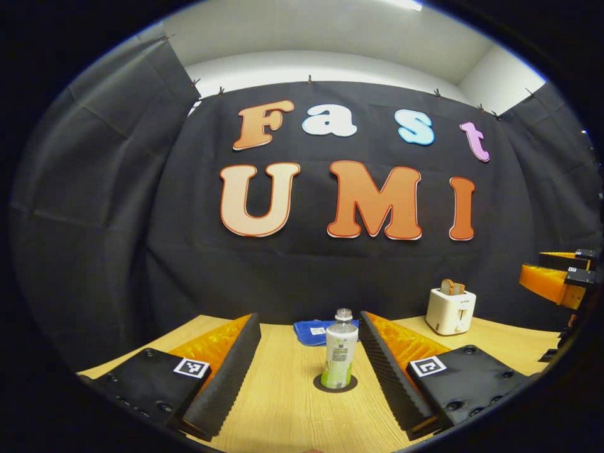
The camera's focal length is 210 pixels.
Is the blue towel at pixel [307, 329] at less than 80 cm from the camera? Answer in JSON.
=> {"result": true}
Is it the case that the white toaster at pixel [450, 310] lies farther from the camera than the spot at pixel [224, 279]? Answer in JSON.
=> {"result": false}
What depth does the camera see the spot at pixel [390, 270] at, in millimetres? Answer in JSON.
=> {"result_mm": 654}
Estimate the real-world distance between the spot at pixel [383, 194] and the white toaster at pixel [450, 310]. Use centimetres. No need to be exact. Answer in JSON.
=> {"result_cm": 51}
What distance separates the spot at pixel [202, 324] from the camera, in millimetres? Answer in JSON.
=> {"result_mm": 578}
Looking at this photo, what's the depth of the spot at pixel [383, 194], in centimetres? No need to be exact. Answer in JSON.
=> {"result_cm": 66}
